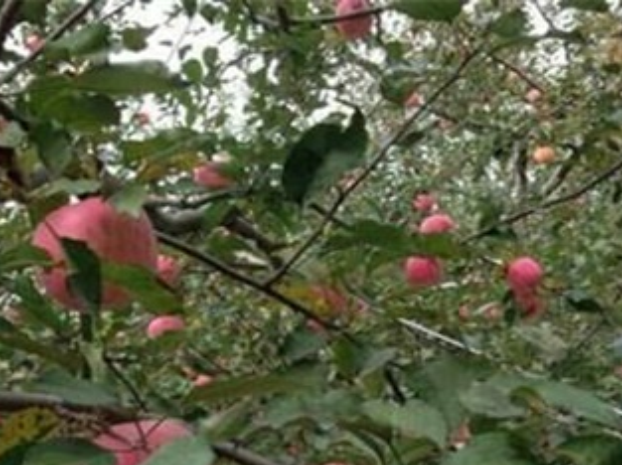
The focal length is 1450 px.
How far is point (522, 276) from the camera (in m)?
2.039
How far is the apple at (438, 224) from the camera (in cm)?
223.5
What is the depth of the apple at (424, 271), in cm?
191.5
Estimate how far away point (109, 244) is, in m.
0.796
